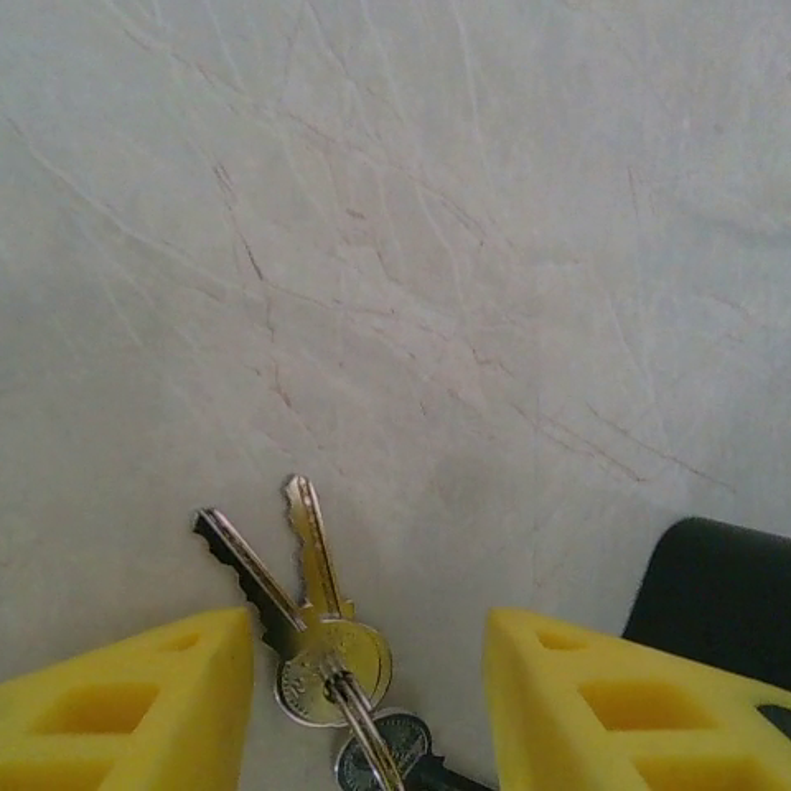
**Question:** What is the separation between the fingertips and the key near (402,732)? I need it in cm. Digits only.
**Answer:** 2.4

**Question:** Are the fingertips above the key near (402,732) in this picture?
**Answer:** yes

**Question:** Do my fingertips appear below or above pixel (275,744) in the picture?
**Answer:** above

